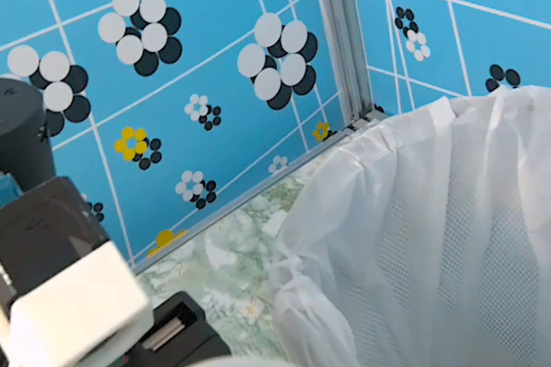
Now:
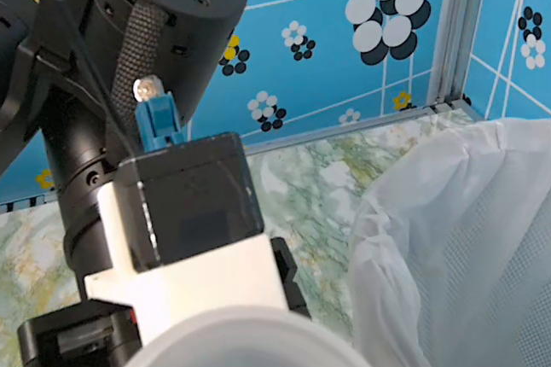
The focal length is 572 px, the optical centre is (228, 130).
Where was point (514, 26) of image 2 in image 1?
[393, 27]
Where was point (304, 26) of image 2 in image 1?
[204, 96]
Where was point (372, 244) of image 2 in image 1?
[288, 291]
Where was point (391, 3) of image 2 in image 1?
[278, 47]
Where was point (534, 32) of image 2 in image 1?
[411, 27]
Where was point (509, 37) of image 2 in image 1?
[393, 39]
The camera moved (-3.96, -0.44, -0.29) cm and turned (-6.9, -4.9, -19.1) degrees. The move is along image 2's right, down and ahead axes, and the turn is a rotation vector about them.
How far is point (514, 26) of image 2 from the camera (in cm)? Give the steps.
Same point in image 1: (393, 27)
Lens distortion: small, but non-square pixels can throw off triangulation
Depth ≈ 75.9 cm
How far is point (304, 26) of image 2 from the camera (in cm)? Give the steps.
Same point in image 1: (204, 96)
Lens distortion: small, but non-square pixels can throw off triangulation
Depth ≈ 79.8 cm
